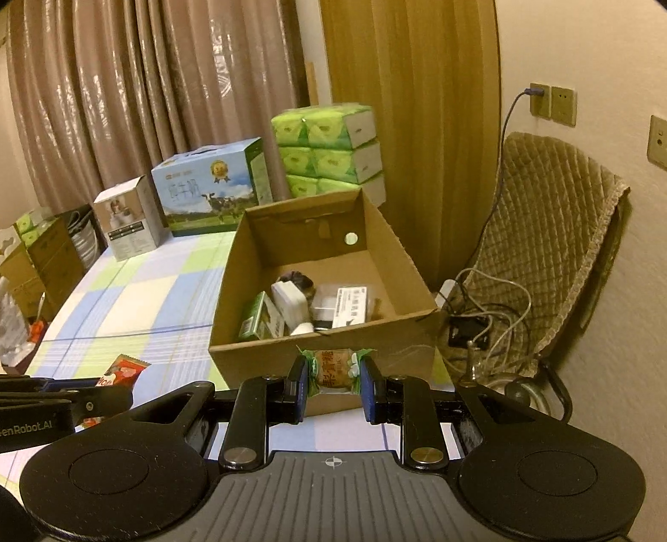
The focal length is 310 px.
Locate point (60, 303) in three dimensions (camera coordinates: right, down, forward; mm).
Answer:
(-1220, 124, 1034)

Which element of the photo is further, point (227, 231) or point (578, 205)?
point (227, 231)

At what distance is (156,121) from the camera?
1.30m

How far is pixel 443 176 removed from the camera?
876mm

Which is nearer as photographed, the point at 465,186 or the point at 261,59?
the point at 465,186

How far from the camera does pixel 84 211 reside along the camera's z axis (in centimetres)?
135.7

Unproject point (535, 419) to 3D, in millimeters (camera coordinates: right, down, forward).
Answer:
(50, 36, 61)

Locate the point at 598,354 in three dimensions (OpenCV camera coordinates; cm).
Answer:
(63.6, 18.8, 55.1)

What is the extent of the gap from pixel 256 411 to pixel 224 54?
1633 millimetres

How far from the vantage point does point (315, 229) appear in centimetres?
57.1

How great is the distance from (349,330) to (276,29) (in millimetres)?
1542

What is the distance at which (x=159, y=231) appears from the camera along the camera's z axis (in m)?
0.79

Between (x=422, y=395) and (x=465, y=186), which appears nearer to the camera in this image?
(x=422, y=395)

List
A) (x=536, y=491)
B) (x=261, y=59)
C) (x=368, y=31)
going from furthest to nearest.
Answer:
(x=261, y=59) > (x=368, y=31) > (x=536, y=491)

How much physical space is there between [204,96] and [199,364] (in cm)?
144.4

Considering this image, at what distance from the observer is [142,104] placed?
1.24 meters

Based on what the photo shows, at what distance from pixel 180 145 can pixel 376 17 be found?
119.9 cm

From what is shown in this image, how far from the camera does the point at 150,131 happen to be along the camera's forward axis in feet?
4.36

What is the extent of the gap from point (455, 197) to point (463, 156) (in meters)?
0.13

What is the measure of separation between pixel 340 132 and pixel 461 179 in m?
0.46

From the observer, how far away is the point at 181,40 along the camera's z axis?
3.726 ft

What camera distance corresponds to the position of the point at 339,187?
72.4 centimetres

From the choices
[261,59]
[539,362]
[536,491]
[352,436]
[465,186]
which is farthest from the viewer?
[261,59]
